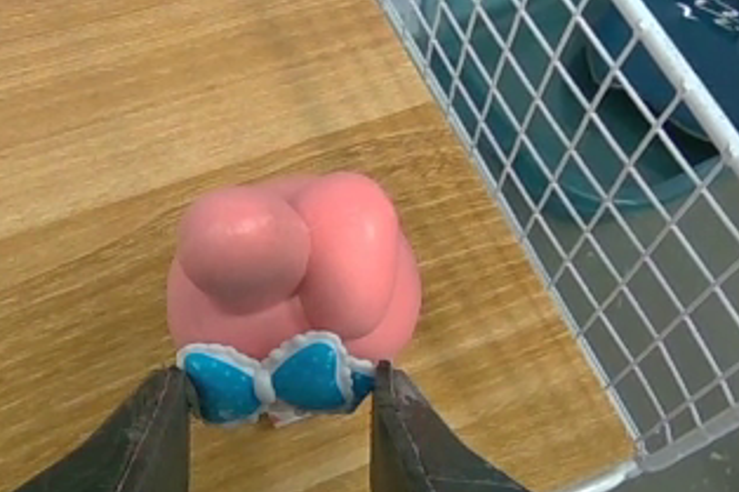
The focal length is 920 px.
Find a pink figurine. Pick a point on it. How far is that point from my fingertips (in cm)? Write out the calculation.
Where the fingertips would meet: at (278, 393), depth: about 14.9 cm
Pink figurine: at (295, 290), depth: about 14.3 cm
Forward = object depth - fingertip depth = 14.3 - 14.9 = -0.6 cm
Right of the fingertips: about 0.3 cm
Down from the fingertips: about -1.7 cm
Straight-line distance = sqrt(forward^2 + right^2 + down^2) = sqrt((-0.6)^2 + 0.3^2 + (-1.7)^2) = 1.8 cm
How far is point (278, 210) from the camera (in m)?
0.138
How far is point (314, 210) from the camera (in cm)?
14.3
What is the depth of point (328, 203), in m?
0.143
